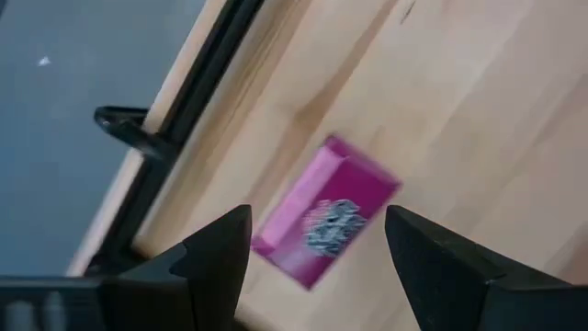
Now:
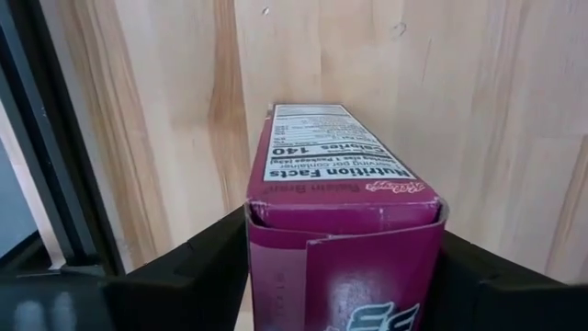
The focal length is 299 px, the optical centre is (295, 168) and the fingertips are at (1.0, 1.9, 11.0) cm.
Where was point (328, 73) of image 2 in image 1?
[378, 137]
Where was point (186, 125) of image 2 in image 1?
[280, 109]
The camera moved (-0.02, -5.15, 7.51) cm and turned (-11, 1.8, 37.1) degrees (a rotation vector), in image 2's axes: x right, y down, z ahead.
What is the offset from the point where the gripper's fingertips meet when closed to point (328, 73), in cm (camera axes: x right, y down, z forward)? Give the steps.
Same point in image 1: (378, 137)
Lens distortion: small
Corrected for the turn = (378, 137) rotated by (11, -1.8, -37.1) degrees = (317, 38)
Disparity in y = 38 - 73 = -35 px
Pixels from centre = 38 - 168 = -130 px
Depth = (focal length · move down - pixels from centre · move ahead) / disparity = (299 · (-5.15) - (-130) · 7.51) / (-35) = (-1539.85 - (-976.3)) / (-35) = -563.55 / (-35) = 16.1 cm
Right of the camera = (x - centre x) · depth / focal length = (328 - 295) · 16.1 / 299 = 1.8 cm
Down from the camera = (y - centre y) · depth / focal length = (73 - 168) · 16.1 / 299 = -5.1 cm
From the fingertips = (right, down, depth) - fingertips = (1.8, -5.1, 16.1) - (1.0, 1.9, 11.0) = (0.8, -7.0, 5.1) cm
If I closed now, would that point be between the fingertips? no
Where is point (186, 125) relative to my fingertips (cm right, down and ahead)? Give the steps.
Same point in image 1: (280, 109)
Lens distortion: small
Corrected for the turn = (280, 109) rotated by (11, -1.8, -37.1) degrees = (217, 76)
Disparity in y = 76 - 125 = -49 px
Pixels from centre = 76 - 168 = -92 px
Depth = (focal length · move down - pixels from centre · move ahead) / disparity = (299 · (-5.15) - (-92) · 7.51) / (-49) = (-1539.85 - (-690.92)) / (-49) = -848.93 / (-49) = 17.3 cm
Right of the camera = (x - centre x) · depth / focal length = (186 - 295) · 17.3 / 299 = -6.3 cm
Down from the camera = (y - centre y) · depth / focal length = (125 - 168) · 17.3 / 299 = -2.5 cm
From the fingertips = (right, down, depth) - fingertips = (-6.3, -2.5, 17.3) - (1.0, 1.9, 11.0) = (-7.3, -4.4, 6.3) cm
If I closed now, would that point be between the fingertips? no
